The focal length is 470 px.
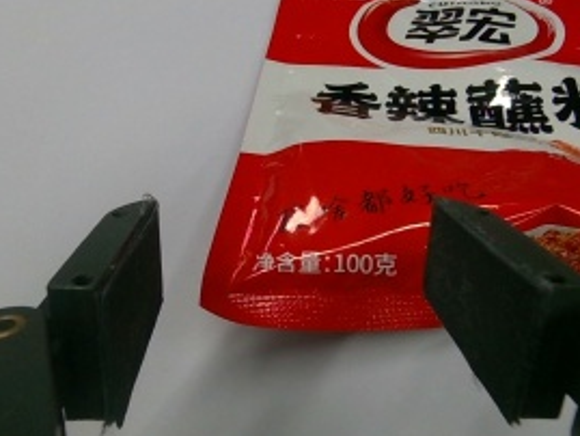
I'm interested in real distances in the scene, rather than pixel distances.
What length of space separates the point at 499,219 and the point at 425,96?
0.107 meters

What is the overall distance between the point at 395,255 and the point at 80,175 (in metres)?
0.120

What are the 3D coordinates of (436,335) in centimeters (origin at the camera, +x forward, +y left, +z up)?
(13.5, -4.0, -3.3)

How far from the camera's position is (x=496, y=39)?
196mm

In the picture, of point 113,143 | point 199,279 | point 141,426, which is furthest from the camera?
point 113,143

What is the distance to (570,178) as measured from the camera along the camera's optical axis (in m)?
0.135

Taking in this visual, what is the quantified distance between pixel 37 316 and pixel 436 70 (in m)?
0.173

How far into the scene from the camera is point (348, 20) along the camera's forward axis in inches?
8.41

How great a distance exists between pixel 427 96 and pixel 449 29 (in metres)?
0.042

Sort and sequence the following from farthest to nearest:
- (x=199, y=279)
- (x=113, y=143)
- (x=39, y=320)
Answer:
(x=113, y=143) > (x=199, y=279) > (x=39, y=320)

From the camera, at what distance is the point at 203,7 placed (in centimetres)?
22.7

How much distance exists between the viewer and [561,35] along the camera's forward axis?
198mm

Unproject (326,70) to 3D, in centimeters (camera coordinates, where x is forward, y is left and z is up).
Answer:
(19.5, -1.5, 6.2)

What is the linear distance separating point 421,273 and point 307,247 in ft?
0.099

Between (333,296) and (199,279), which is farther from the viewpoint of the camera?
(199,279)

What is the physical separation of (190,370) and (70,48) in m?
0.171

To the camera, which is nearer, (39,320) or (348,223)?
(39,320)

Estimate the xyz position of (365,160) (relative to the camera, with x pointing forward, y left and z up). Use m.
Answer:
(0.146, -0.023, 0.018)

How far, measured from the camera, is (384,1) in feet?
0.718

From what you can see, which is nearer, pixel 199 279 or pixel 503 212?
pixel 503 212

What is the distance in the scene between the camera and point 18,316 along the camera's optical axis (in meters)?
0.064

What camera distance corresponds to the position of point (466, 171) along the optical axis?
0.458ft

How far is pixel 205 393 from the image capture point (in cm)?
12.8
